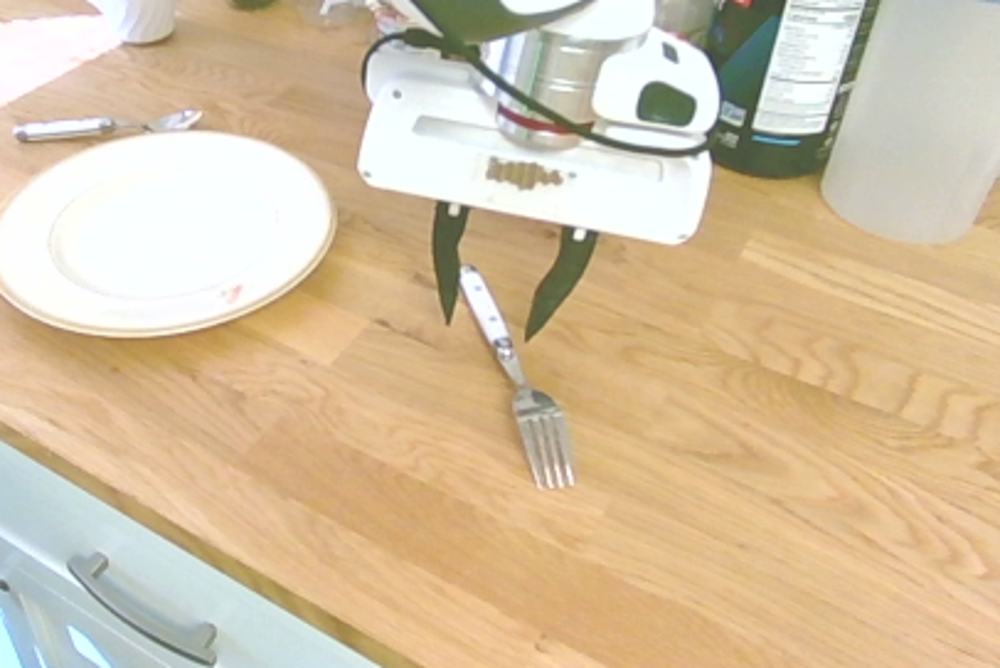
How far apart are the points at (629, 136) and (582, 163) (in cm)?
3.6
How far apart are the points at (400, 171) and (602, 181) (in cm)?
11.4
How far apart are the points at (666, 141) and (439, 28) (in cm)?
16.3
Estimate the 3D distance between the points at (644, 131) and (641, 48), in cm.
4.4
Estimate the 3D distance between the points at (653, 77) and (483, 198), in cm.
12.0
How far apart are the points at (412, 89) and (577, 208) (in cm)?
11.6
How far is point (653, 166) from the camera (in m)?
0.53
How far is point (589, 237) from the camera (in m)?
0.57
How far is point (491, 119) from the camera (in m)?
0.53
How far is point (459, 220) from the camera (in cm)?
58.2
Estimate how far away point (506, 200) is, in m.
0.56
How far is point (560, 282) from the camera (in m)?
0.59
